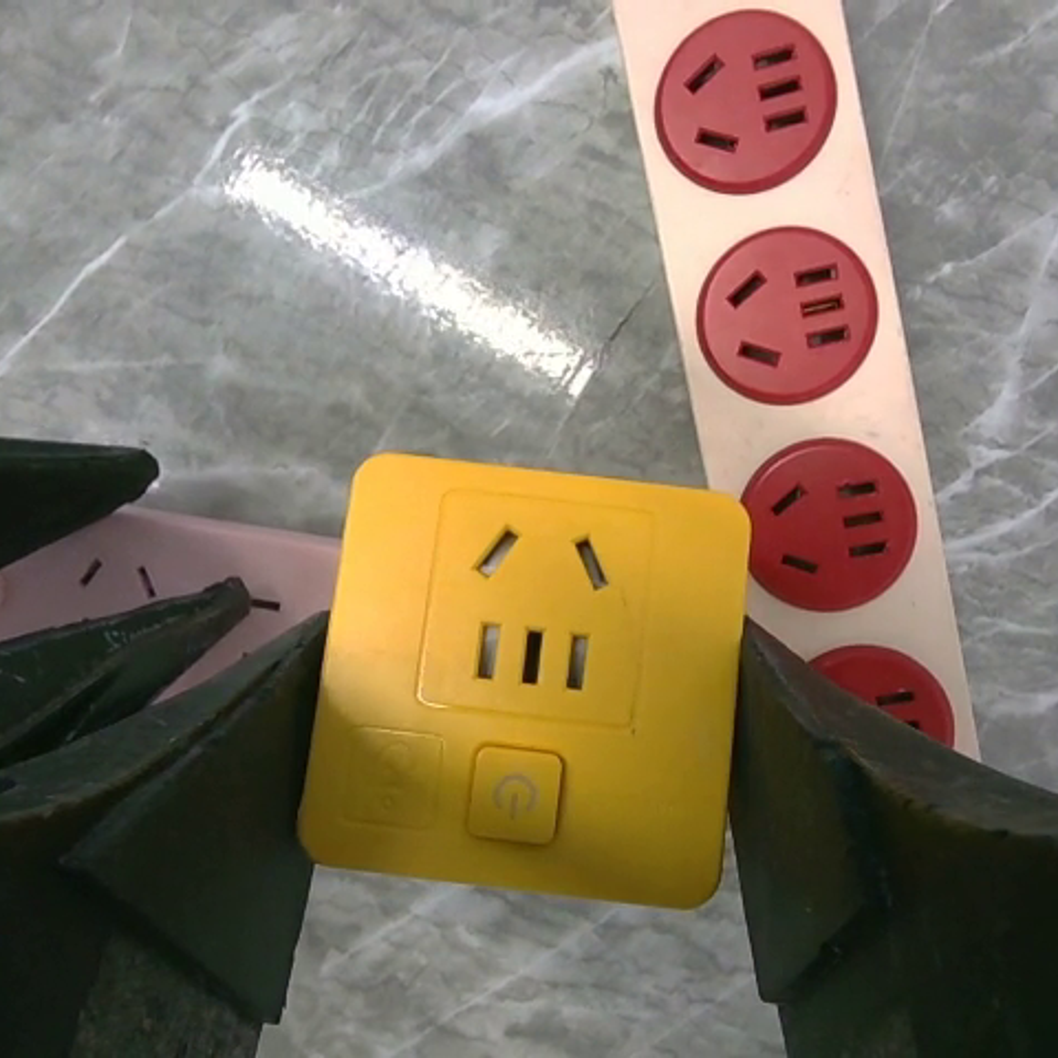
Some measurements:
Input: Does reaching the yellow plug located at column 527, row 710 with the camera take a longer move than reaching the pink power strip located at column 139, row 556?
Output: no
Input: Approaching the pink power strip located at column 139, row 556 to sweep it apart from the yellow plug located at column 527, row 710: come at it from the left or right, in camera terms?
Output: right
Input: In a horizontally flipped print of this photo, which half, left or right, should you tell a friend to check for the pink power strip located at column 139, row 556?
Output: right
